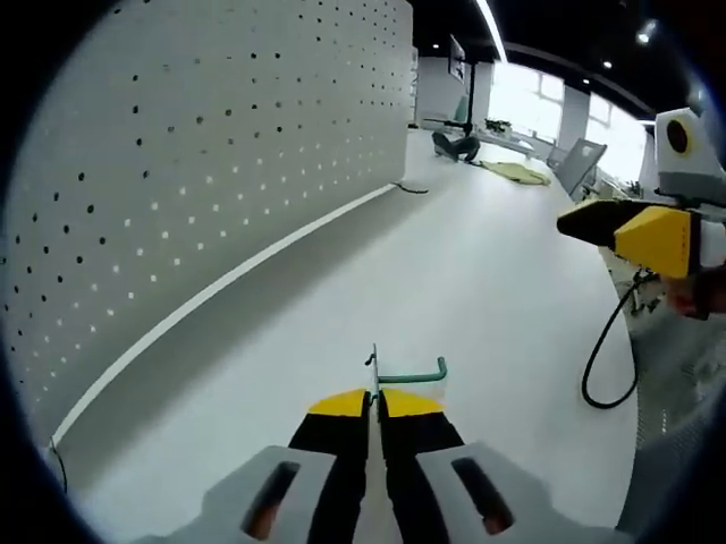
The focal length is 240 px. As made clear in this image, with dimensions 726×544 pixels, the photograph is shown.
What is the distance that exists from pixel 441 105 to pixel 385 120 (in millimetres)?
4917

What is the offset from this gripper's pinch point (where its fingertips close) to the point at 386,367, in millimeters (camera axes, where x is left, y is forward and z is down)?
(-14, 26, 9)

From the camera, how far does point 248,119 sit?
0.151 meters

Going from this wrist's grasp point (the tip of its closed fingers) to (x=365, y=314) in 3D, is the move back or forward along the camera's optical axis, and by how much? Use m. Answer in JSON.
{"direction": "forward", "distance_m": 0.061}

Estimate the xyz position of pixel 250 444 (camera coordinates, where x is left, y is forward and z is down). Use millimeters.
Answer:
(70, 102, 98)

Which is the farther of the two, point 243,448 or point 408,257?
point 408,257

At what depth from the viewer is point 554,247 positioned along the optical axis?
0.932 ft

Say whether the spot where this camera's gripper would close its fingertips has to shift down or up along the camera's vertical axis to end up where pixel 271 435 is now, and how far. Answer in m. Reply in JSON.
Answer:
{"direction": "down", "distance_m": 0.042}

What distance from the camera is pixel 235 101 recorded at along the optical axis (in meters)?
0.131

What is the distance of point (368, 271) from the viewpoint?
226 mm

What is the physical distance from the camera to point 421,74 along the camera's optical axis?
3.543 metres

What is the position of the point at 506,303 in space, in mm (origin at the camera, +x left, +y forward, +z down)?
(-128, 197, 24)

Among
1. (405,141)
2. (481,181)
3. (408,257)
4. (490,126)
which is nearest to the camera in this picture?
(408,257)

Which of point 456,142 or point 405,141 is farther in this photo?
point 456,142

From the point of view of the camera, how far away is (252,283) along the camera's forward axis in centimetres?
20.8

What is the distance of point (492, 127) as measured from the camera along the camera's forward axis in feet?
9.271

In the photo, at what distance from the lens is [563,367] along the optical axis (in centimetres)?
13.9

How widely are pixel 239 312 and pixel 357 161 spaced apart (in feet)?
0.791

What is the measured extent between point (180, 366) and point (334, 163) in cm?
26.7

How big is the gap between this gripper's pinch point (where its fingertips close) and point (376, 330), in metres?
0.052

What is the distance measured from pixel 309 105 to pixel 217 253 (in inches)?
6.72

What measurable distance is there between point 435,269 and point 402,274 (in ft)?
0.118

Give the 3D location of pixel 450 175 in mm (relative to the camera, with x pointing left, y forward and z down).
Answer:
(-198, 520, -248)

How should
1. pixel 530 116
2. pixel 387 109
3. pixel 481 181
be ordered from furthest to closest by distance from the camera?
1. pixel 530 116
2. pixel 481 181
3. pixel 387 109

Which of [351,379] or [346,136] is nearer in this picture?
[351,379]

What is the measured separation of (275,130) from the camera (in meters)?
0.179

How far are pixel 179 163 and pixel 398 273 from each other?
0.700ft
